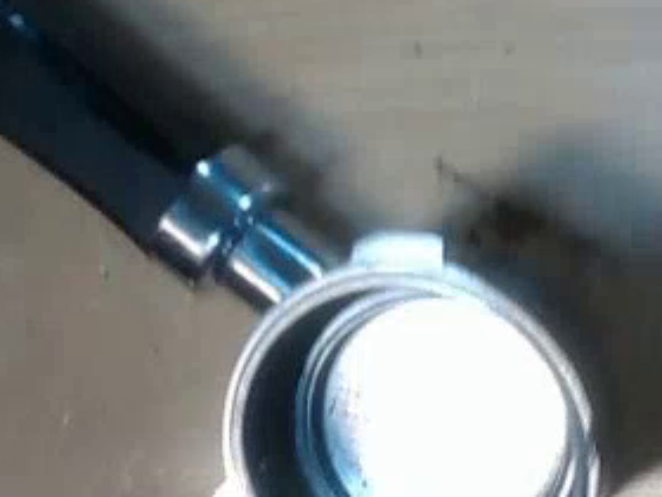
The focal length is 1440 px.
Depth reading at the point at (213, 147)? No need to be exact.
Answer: 0.27 m.
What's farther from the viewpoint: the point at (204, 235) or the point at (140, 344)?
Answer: The point at (140, 344).
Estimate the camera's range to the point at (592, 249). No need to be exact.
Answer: 0.24 m.
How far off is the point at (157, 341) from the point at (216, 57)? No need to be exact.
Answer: 0.06 m.
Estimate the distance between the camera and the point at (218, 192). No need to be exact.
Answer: 0.25 m.
